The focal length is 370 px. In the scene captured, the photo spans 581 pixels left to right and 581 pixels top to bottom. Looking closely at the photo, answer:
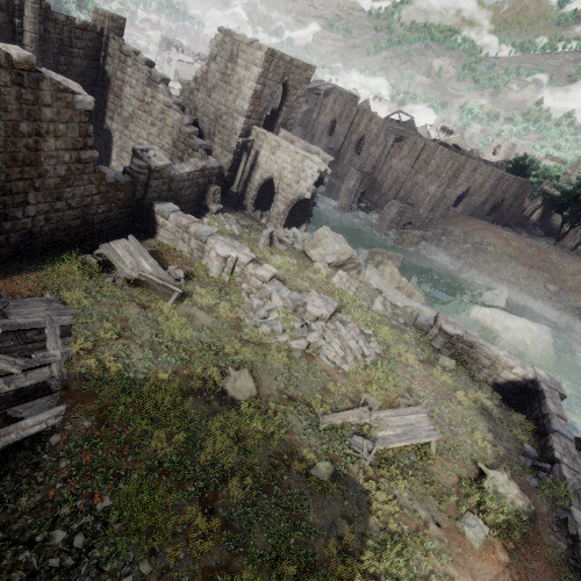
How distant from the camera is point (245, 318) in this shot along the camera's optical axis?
14.4 m

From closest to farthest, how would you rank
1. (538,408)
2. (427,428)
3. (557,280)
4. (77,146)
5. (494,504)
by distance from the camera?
(494,504) → (427,428) → (77,146) → (538,408) → (557,280)

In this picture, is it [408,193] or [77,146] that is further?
[408,193]

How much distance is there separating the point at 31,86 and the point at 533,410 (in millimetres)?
21966

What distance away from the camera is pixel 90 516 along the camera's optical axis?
7.08 m

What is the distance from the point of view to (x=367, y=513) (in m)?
9.46

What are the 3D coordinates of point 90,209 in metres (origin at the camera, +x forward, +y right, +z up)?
(14.58, -8.26, 3.33)

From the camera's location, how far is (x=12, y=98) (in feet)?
32.4

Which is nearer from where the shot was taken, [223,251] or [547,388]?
[223,251]

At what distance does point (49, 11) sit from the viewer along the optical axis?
17.4m

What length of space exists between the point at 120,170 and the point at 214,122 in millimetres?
7131

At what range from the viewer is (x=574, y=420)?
978 inches

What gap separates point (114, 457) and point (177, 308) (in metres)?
6.21

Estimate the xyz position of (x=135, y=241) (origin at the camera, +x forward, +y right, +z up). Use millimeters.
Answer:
(14728, -6389, 2037)

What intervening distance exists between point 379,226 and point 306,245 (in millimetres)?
26128

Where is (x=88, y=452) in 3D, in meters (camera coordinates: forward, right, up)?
(8.13, -4.57, -3.65)

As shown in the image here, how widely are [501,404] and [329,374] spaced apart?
795 cm

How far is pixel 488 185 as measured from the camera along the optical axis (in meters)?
47.5

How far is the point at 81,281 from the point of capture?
42.3ft

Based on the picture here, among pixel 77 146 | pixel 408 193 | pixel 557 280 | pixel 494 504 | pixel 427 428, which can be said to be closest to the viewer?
pixel 494 504

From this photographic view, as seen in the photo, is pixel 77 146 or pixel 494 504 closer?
pixel 494 504

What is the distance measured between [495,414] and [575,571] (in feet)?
16.8

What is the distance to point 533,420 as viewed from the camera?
1635 centimetres
